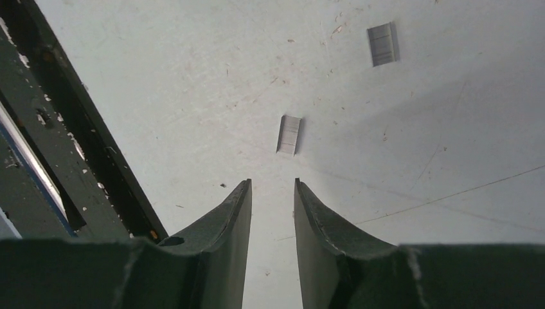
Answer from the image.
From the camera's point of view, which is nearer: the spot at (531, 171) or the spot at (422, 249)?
spot at (422, 249)
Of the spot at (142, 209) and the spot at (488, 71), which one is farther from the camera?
spot at (142, 209)
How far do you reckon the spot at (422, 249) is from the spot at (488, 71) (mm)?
172
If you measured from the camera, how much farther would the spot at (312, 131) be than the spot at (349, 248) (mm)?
122
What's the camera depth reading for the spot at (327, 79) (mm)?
176
